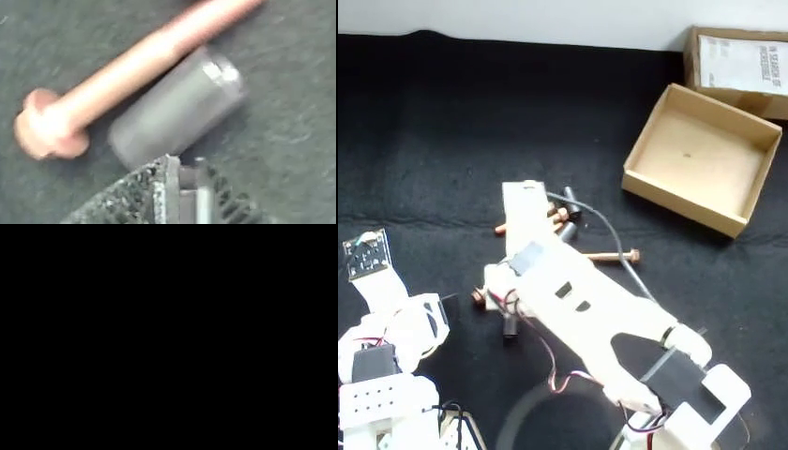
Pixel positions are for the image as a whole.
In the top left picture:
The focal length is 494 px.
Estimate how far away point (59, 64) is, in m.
0.148
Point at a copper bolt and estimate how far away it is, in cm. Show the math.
Location: (144, 60)
Edges: (20, 143), (241, 17)
Span in the image = √((241 − 20)² + (143 − 17)²) = 254 px
Actual span ≈ 7.3 cm
Distance from the camera = focal length × actual span ÷ span in the image = 494 × 7.3 ÷ 254 = 14.2 cm
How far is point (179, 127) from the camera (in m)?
0.135
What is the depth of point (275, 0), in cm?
13.1
